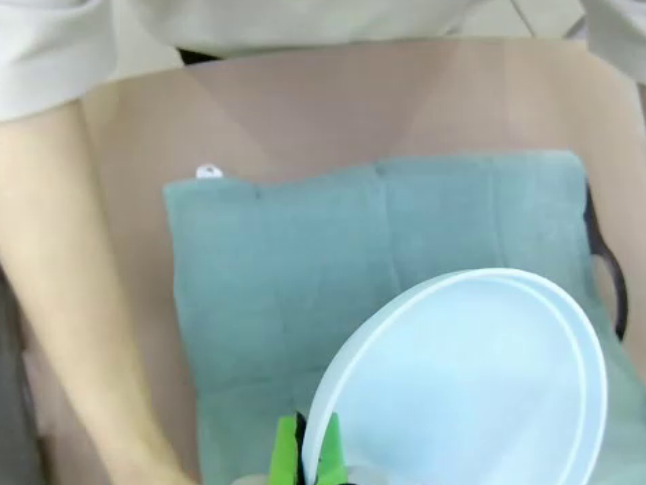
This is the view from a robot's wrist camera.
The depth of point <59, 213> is 0.26 meters.
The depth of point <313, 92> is 0.47 meters.
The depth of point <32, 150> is 0.25 meters.
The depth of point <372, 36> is 0.46 meters.
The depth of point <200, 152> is 0.44 meters.
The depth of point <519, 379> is 0.16 meters.
